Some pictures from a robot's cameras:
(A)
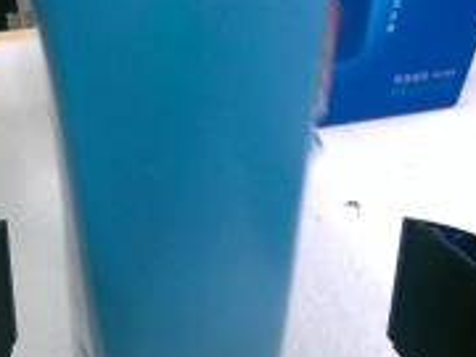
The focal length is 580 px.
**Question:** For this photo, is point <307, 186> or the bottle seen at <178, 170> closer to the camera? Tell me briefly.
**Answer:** Looks like the bottle seen at <178, 170>.

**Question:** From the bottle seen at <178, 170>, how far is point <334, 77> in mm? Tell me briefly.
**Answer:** Around 292 millimetres.

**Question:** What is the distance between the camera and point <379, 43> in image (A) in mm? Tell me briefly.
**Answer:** The depth is 375 millimetres.

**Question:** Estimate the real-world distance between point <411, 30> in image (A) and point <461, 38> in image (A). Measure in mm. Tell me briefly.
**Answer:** Approximately 40 millimetres.

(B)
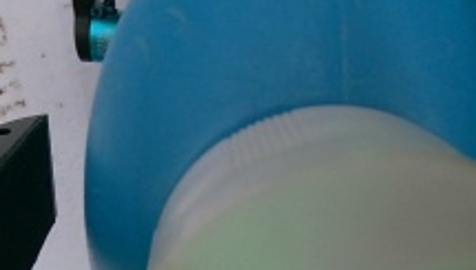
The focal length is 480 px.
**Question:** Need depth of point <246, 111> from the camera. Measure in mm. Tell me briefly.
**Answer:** Depth: 81 millimetres.

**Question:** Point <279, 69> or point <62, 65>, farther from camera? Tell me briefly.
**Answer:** Point <62, 65> is further away.

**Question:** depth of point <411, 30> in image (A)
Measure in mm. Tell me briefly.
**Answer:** It's roughly 379 millimetres from the lens.

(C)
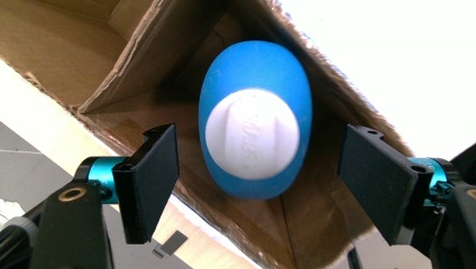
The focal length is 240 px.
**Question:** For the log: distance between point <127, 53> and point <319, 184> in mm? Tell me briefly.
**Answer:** 157 millimetres or so.

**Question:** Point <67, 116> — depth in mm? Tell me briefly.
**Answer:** Somewhere near 304 millimetres.

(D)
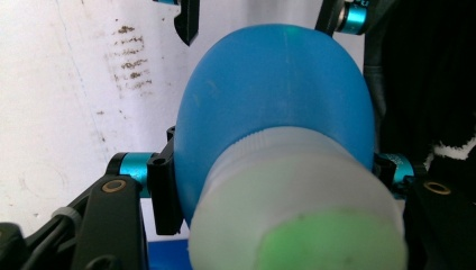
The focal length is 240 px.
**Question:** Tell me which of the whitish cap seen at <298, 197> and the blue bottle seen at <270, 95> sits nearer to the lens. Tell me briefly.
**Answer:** The whitish cap.

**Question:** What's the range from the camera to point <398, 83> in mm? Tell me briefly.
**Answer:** Somewhere near 326 millimetres.

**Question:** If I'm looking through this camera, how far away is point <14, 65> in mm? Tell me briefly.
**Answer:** 259 millimetres, roughly.

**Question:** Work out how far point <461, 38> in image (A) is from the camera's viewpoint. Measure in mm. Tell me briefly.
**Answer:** Roughly 398 millimetres.

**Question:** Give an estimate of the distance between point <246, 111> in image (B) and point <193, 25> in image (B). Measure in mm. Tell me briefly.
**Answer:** About 18 millimetres, straight-line.

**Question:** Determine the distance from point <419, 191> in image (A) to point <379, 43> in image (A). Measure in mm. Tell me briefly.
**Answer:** 97 millimetres

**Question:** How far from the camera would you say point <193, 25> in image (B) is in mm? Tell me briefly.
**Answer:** The camera is 83 millimetres from point <193, 25> in image (B).

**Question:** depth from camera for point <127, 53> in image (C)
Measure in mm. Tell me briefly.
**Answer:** Point <127, 53> in image (C) sits about 107 millimetres away.

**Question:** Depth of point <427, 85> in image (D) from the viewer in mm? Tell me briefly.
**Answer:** Estimated at 304 millimetres.

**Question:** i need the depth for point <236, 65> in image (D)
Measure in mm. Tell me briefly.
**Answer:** It's about 91 millimetres away.

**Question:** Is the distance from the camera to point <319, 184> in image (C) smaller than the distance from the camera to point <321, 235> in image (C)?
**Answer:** No.

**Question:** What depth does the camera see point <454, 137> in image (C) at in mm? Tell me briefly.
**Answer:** The depth is 276 millimetres.

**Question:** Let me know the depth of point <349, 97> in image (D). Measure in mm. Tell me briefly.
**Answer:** Maybe 90 millimetres.

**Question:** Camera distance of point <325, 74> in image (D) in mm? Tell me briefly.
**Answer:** 89 millimetres.

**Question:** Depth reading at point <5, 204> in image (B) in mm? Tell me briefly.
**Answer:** Somewhere near 89 millimetres.

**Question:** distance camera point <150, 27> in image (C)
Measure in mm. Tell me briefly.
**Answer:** Depth: 110 millimetres.

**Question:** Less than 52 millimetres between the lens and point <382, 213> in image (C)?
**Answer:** No.

